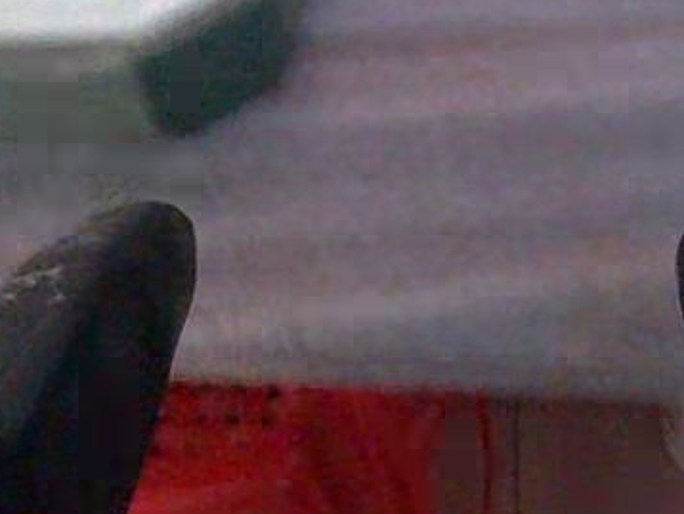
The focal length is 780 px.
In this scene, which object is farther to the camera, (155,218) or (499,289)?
(499,289)

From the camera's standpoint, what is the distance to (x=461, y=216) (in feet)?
0.45

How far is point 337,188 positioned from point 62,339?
0.265 ft

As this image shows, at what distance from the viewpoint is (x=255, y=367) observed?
0.13 m

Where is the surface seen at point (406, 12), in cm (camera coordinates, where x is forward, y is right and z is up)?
(16.9, 1.4, 5.4)

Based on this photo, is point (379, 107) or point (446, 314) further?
point (379, 107)

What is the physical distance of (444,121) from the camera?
149mm

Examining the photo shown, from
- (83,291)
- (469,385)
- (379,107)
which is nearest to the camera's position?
(83,291)

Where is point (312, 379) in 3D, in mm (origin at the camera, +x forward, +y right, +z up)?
(130, -5, -20)

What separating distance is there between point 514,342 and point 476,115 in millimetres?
48

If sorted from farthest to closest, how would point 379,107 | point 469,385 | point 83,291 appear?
point 379,107 > point 469,385 > point 83,291

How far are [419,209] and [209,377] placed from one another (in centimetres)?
4.6

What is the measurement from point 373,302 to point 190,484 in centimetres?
30.1

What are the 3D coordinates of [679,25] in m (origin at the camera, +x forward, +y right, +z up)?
(0.155, 0.071, 0.048)

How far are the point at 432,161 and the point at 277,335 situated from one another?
0.04 m

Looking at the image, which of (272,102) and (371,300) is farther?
(272,102)

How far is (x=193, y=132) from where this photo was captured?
155 mm

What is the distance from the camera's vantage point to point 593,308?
0.12 meters

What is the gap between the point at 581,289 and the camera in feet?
0.41

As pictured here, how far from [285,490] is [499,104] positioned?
30.8 cm

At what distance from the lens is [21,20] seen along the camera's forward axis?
0.15 metres

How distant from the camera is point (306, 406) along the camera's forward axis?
1.276ft

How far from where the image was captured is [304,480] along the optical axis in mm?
412
